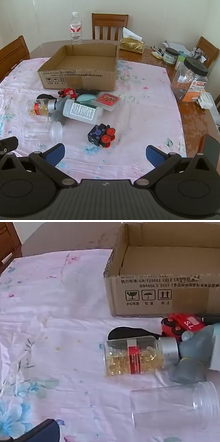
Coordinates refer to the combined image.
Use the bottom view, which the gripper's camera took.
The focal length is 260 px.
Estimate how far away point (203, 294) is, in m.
0.373
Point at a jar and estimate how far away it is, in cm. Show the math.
Pixel: (176, 405)
Endpoints: (132, 416), (219, 405)
Apparent size = √((219 − 132)² + (416 − 405)²) = 88 px
True size ≈ 10.1 cm
Depth = focal length × true size / apparent size = 260 × 10.1 / 88 = 29.8 cm
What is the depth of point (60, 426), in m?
0.291
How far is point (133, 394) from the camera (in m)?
0.316
